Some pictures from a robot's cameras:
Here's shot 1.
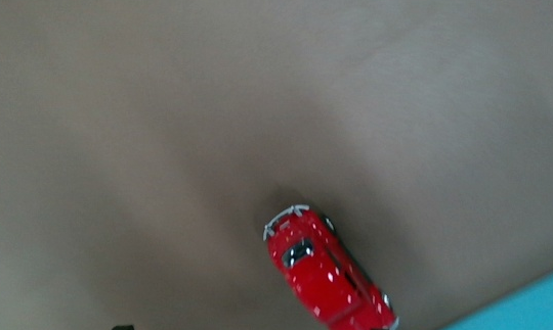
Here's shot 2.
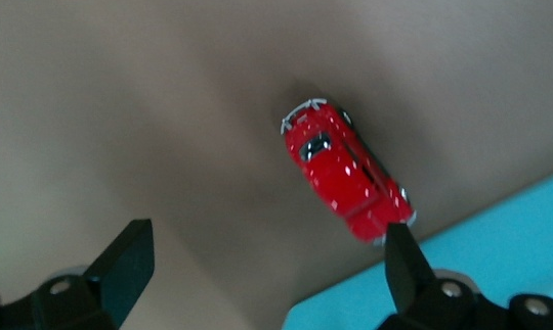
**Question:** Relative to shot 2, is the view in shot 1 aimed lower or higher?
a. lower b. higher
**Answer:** b.

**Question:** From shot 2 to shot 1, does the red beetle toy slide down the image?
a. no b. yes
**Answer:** b.

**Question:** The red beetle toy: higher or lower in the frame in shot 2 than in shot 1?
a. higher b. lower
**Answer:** a.

